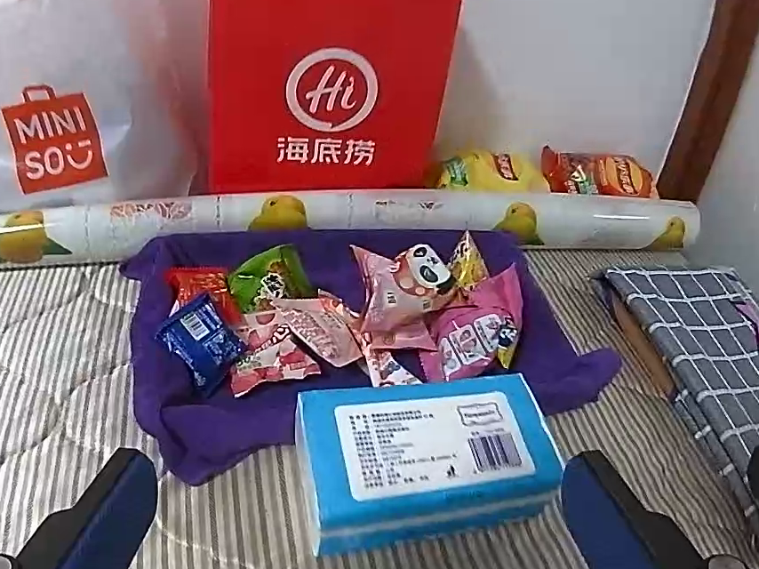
Assuming x increases rightward, does the folded checked cloth at (734, 364) have a smaller x-coordinate than the image's centre pixel?
(A) yes
(B) no
-> (B) no
Suppose the planner mirrors the frame horizontally. Which side, right or left, holds the folded checked cloth at (734, 364)?
(A) right
(B) left
-> (B) left
To carry the blue packet at (198, 342) over to the printed roll, should the arm head toward the right side of the frame?
(A) yes
(B) no
-> (A) yes
Suppose a toy car drives from the white MINISO bag at (50, 80) straight to the photo's right side. Does it have to cross the middle of the photo?
(A) yes
(B) no
-> (A) yes
